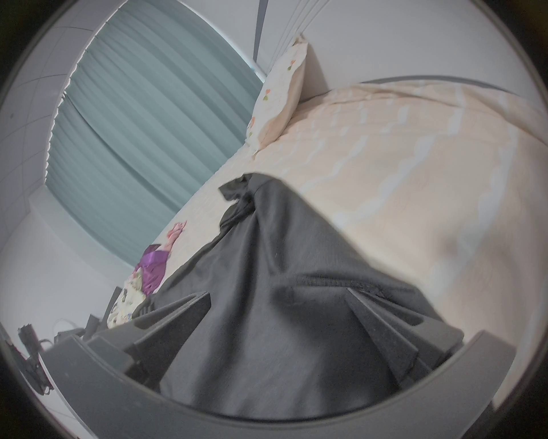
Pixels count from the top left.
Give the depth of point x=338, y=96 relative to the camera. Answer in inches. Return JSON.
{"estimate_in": 13.6}
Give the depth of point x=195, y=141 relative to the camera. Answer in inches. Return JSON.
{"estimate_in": 48.1}
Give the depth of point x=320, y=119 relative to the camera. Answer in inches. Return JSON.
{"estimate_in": 12.8}
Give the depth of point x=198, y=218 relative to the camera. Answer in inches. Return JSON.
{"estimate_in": 18.0}
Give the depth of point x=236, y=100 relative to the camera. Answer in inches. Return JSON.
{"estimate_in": 43.1}
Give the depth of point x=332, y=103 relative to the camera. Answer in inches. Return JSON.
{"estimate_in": 13.9}
